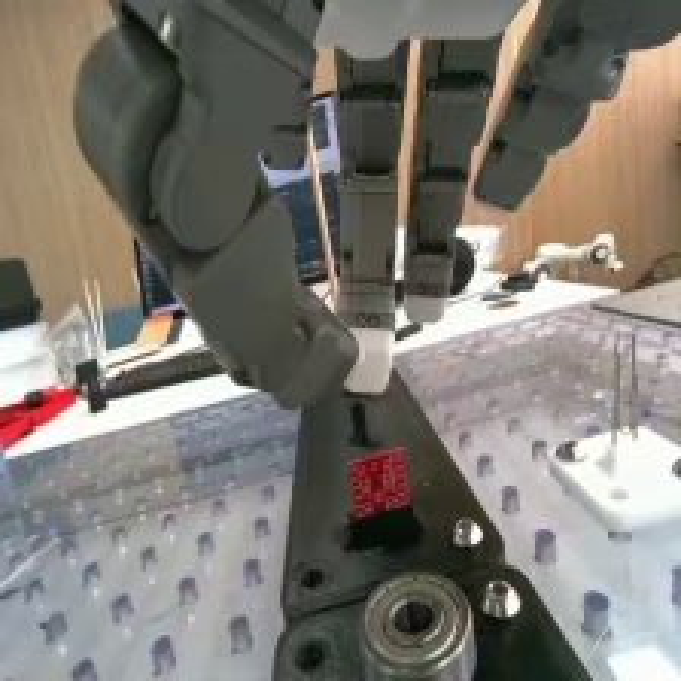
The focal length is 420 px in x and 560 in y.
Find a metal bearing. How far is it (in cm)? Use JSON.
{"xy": [418, 624], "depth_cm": 8.9}
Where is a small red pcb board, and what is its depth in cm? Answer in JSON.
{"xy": [378, 484], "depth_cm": 14.2}
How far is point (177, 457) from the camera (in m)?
0.274
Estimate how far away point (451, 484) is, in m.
0.158
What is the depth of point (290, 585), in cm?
13.1
